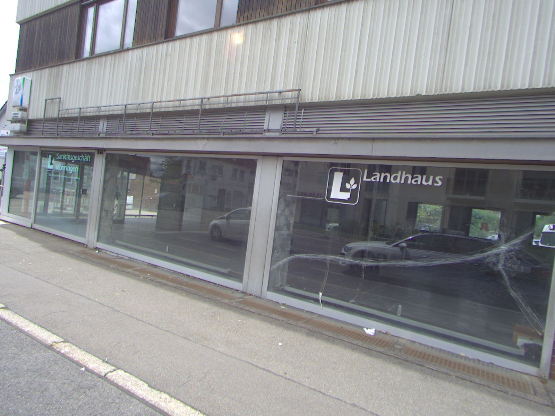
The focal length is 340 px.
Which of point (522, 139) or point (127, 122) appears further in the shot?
point (127, 122)

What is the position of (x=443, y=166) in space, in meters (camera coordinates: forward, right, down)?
(4.42, 2.09, -0.50)

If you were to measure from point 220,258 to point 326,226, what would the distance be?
33.5 ft

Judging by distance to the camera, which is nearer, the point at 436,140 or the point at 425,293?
the point at 436,140

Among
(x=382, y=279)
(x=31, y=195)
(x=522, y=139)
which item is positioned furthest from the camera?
(x=31, y=195)

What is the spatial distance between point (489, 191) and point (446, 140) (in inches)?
437

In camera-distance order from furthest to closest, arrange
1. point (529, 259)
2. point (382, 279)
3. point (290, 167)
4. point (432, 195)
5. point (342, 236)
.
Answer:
1. point (342, 236)
2. point (432, 195)
3. point (529, 259)
4. point (382, 279)
5. point (290, 167)

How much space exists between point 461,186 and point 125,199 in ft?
43.7

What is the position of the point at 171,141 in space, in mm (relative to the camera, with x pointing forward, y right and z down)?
(6436, -1998, -1213)

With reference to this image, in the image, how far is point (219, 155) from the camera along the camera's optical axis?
6224 mm

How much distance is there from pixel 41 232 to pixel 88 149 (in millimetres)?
2966

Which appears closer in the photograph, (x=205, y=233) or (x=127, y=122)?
(x=127, y=122)

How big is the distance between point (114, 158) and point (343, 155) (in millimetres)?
6115

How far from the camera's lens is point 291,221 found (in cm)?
607

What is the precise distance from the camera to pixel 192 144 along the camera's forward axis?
6.14 m

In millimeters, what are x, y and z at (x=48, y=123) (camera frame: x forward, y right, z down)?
(9529, -6477, -2308)

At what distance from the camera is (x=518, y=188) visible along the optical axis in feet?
42.2

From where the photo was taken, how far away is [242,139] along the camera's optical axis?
5597 mm

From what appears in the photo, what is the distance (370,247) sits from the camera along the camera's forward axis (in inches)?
395

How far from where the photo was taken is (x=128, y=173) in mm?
13452

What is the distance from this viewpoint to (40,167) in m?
9.58

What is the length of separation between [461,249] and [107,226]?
12.7m

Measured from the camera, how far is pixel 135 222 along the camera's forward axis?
14.8m
